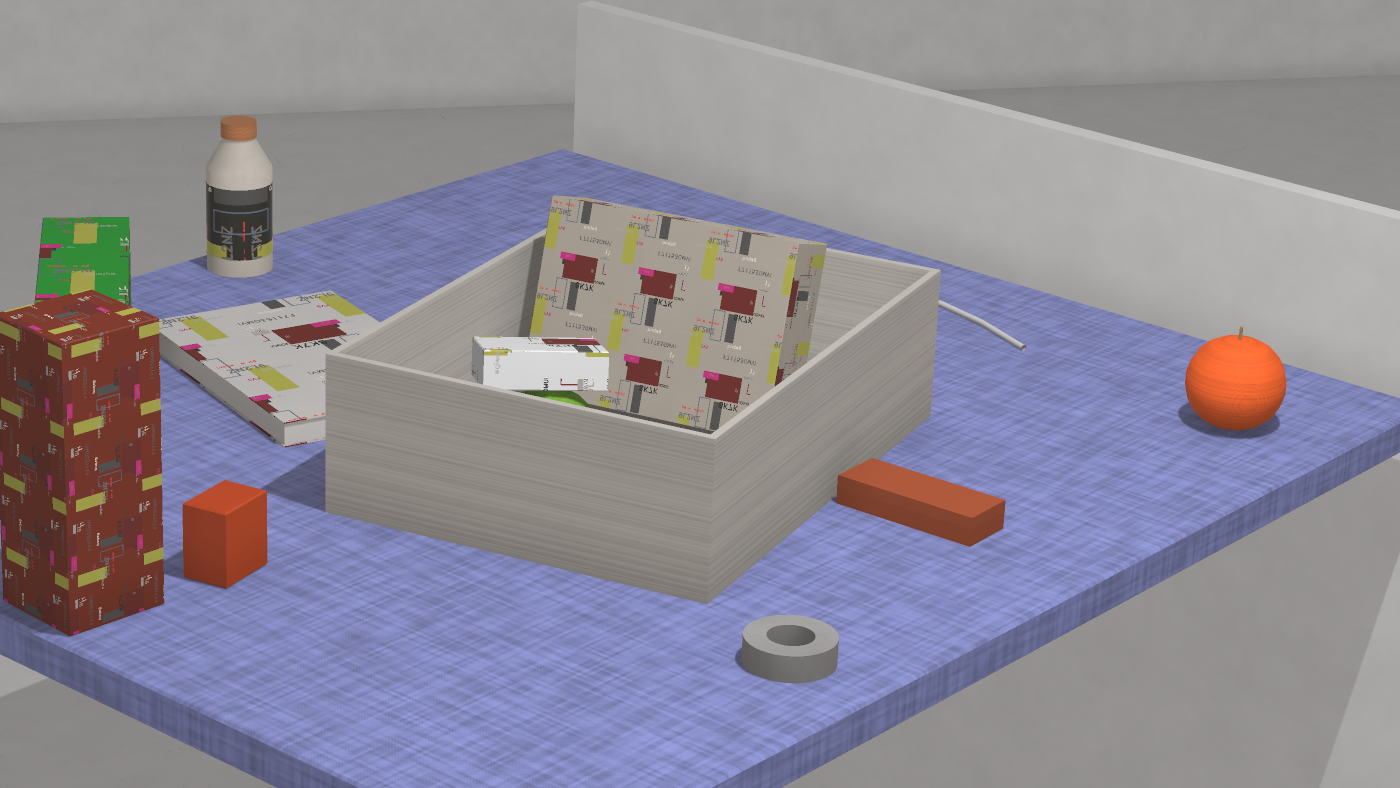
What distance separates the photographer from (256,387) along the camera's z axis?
252.7 centimetres

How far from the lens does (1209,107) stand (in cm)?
579.9

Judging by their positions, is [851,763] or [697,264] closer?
[697,264]

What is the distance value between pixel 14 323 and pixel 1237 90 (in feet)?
13.342

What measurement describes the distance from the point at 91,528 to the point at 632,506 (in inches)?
14.20

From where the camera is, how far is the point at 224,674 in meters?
2.117

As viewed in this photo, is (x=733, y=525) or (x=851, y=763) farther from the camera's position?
(x=851, y=763)

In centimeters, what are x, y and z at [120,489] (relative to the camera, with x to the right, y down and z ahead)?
(-37.4, 6.2, 215.4)

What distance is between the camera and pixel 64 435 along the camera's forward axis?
210.7 centimetres

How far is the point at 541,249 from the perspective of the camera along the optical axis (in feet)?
8.464

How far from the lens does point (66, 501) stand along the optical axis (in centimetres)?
212.4

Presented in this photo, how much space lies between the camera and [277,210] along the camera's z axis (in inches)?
199.28

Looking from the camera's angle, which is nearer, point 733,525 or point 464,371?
point 733,525

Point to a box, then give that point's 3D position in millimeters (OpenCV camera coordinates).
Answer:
[677, 306], at (-17, -65, 2493)

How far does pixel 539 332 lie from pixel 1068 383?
436 mm

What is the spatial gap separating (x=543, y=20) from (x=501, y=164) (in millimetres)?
379

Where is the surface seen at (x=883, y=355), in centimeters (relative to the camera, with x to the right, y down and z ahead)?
(13.5, -2.8, 246.3)

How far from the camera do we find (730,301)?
2475 millimetres
